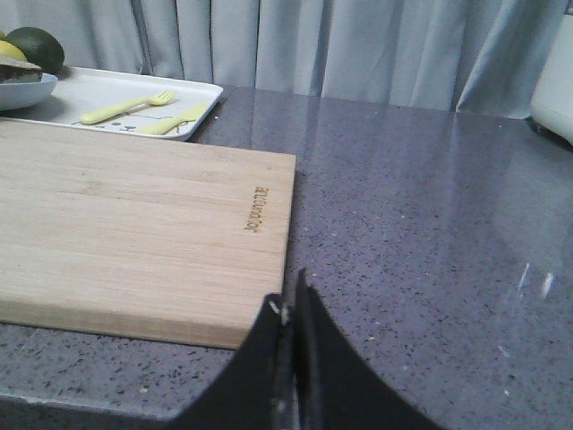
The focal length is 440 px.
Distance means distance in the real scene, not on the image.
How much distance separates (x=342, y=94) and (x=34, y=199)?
54.2 centimetres

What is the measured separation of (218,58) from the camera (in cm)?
73.2

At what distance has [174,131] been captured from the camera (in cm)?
48.4

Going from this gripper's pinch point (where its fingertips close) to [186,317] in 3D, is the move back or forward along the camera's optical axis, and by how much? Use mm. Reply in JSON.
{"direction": "forward", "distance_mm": 92}

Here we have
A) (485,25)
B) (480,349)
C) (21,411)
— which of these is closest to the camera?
(21,411)

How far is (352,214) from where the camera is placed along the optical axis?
35.8 cm

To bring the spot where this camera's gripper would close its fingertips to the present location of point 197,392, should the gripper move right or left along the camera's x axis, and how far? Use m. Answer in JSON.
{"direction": "left", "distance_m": 0.040}

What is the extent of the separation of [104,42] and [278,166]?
0.510 metres

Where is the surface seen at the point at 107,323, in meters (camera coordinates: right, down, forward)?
(-0.083, 0.056, 0.210)

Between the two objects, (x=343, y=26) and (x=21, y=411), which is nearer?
(x=21, y=411)

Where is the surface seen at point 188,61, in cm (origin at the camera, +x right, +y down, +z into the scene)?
(-15.9, -23.8, 73.6)

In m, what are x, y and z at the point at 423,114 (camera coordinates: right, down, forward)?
(0.222, -0.143, 0.702)

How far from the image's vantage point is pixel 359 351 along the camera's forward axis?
22.1 cm

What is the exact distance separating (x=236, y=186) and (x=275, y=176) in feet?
0.137

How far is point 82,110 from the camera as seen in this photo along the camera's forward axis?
52.1cm

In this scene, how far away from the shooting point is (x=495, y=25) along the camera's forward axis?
65.3 centimetres

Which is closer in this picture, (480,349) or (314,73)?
(480,349)

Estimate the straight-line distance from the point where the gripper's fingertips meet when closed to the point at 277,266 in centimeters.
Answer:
13.4

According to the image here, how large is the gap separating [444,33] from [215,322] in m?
0.624

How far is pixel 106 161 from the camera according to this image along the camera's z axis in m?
0.358

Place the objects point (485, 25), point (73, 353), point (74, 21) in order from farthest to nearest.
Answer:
point (74, 21) → point (485, 25) → point (73, 353)

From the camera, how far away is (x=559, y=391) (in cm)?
21.1

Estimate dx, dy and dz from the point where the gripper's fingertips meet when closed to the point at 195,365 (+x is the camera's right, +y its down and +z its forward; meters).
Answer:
(-0.043, 0.042, 0.086)

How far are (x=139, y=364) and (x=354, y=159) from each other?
1.090ft

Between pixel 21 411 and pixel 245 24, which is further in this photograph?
pixel 245 24

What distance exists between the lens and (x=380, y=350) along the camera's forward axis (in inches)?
8.78

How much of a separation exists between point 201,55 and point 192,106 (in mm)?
188
